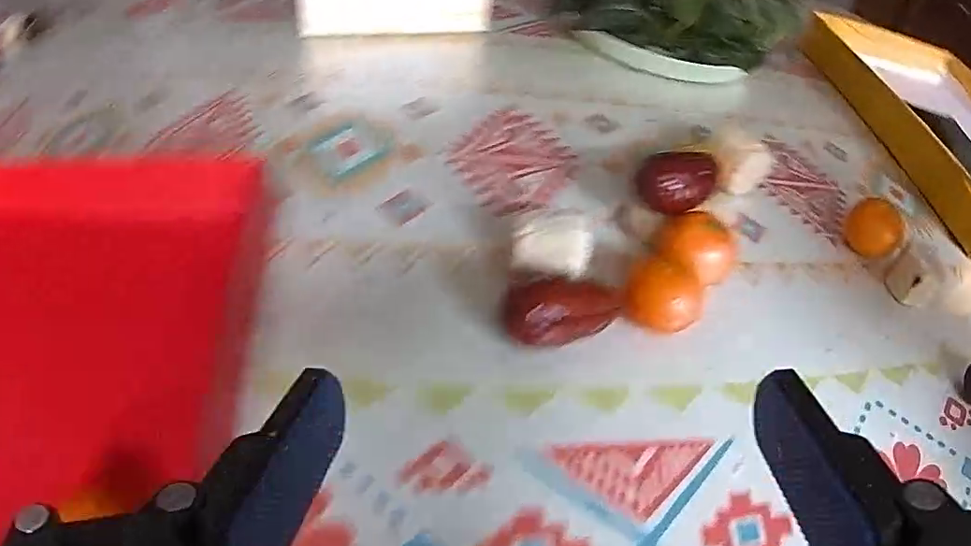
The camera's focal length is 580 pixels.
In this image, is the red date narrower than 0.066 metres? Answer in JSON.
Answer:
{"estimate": true}
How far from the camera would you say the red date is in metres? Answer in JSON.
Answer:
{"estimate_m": 0.211}
